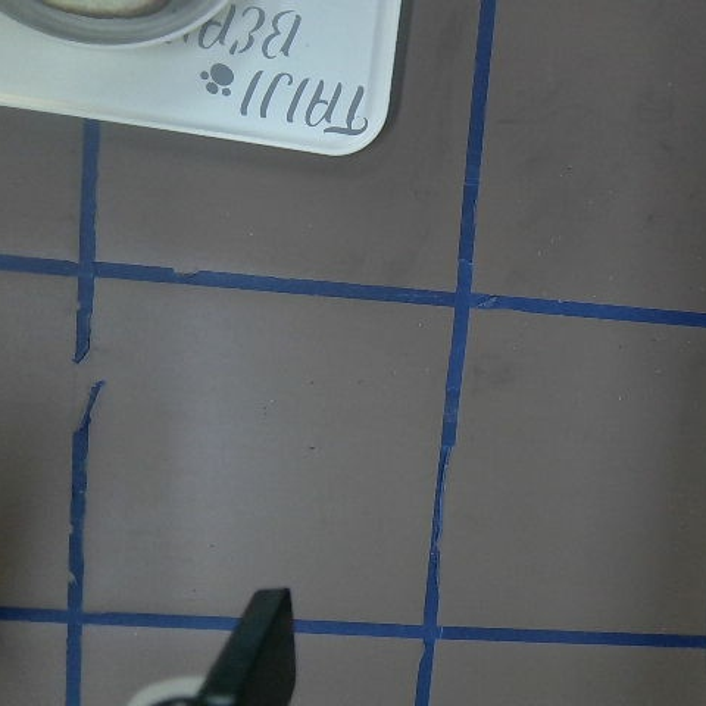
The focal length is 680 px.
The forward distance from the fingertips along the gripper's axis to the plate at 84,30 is 27.9 cm.
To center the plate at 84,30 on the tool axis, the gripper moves 23.3 cm left and 22.5 cm up.
